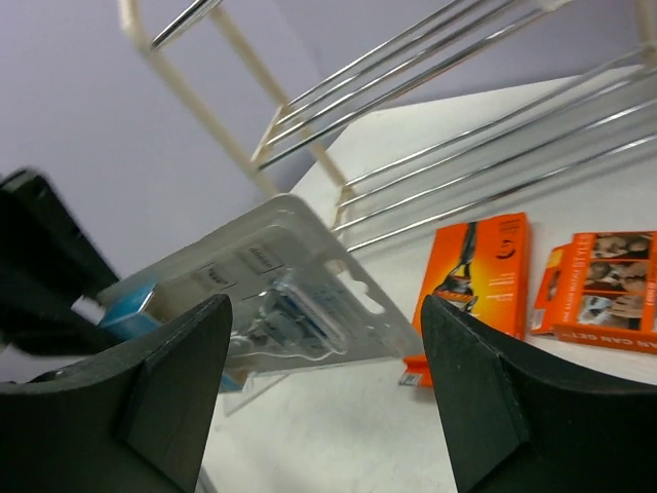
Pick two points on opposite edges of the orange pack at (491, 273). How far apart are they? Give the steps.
True span ≈ 10.1 cm
Edges: (427, 269), (527, 276)
Span in pixels = √((527 - 427)² + (276 - 269)²) = 100 px
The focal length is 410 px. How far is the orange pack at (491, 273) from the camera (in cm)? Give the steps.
Depth = focal length × true span / span in pixels = 410 × 10.1 / 100 = 41.4 cm
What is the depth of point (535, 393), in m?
0.065
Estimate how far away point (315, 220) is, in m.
0.168
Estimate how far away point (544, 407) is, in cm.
6.2
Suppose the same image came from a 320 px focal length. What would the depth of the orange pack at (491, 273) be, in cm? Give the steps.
Depth = focal length × true span / span in pixels = 320 × 10.1 / 100 = 32.3 cm
